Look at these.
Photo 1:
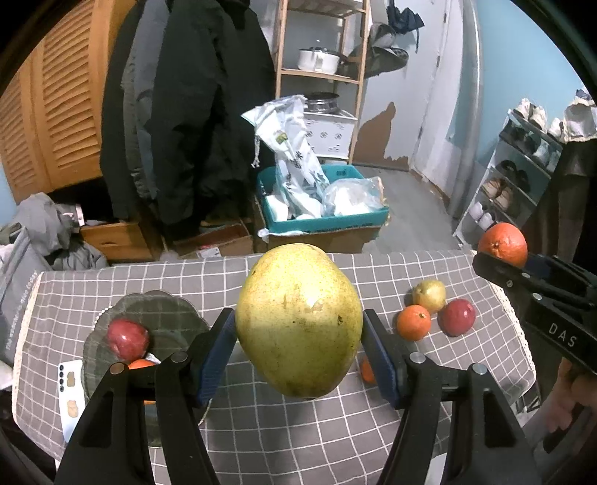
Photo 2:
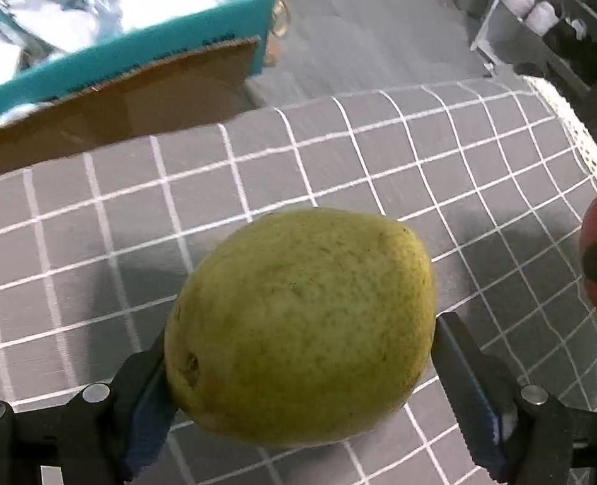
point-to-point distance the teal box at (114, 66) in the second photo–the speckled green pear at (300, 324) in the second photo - 13.6 inches
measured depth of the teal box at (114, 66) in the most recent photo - 12.2 inches
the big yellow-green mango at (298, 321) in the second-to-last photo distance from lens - 3.3 inches
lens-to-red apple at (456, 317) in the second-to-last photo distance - 12.9 inches
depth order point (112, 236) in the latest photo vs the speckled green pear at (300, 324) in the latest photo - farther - point (112, 236) in the latest photo
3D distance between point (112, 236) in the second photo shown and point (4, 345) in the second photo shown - 3.6 inches
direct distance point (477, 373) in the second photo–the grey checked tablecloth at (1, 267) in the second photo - 9.1 inches
